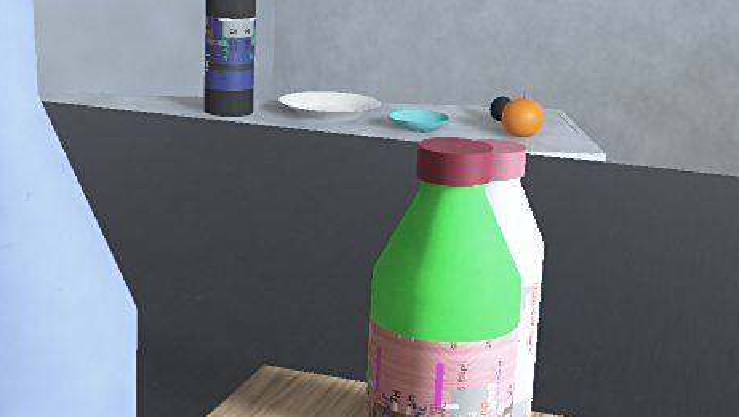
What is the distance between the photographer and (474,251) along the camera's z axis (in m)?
0.533

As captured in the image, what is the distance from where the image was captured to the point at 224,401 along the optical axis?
0.729m

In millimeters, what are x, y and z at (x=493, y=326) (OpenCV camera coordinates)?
(49, 46, 537)

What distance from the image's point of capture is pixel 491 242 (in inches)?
21.22

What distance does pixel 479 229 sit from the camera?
1.759 feet

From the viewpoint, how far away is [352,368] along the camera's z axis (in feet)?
2.568

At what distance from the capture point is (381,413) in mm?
554

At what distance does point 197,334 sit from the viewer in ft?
2.697

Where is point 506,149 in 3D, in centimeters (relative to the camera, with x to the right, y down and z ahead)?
(6.4, -2.8, 64.4)

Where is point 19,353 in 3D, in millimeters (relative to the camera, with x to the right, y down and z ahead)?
(-72, 30, 284)

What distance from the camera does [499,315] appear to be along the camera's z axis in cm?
53.8

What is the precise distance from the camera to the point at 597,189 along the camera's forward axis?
1.205 metres
